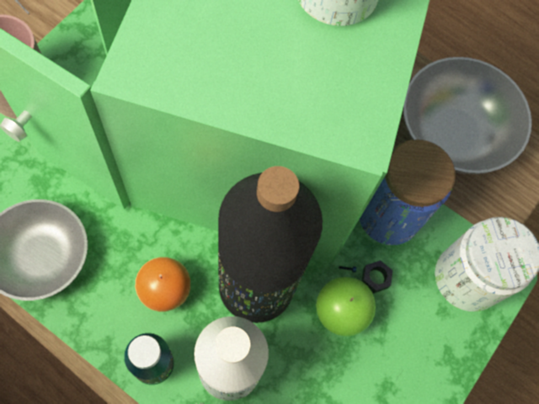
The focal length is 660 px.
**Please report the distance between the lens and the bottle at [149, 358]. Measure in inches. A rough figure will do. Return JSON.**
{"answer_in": 25}

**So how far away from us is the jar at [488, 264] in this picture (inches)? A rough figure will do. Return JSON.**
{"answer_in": 27}

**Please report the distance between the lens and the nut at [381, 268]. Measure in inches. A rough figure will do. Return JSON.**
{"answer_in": 31}

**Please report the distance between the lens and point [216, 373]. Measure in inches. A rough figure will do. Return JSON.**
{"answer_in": 24}

